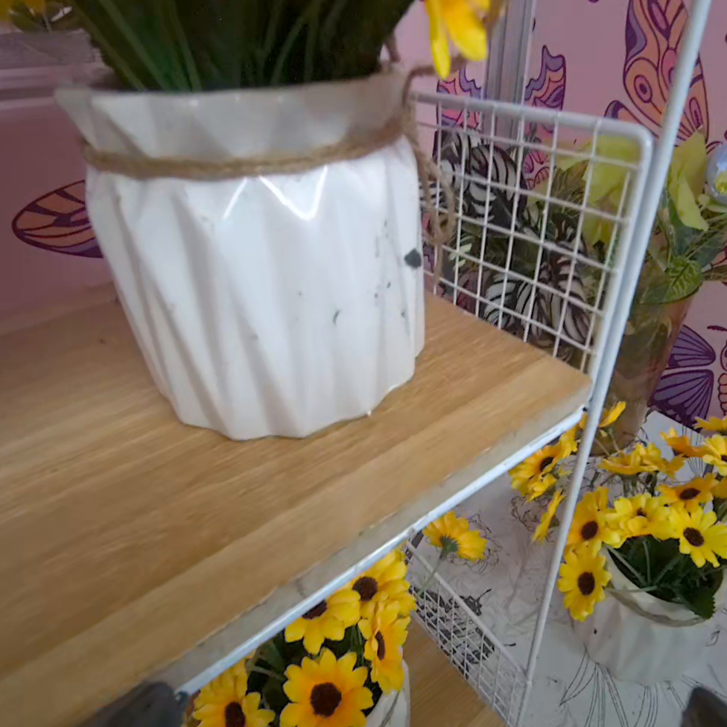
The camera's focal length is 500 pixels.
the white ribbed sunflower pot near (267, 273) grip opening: 8.1 centimeters.
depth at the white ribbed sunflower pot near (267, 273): 11.5 centimeters.
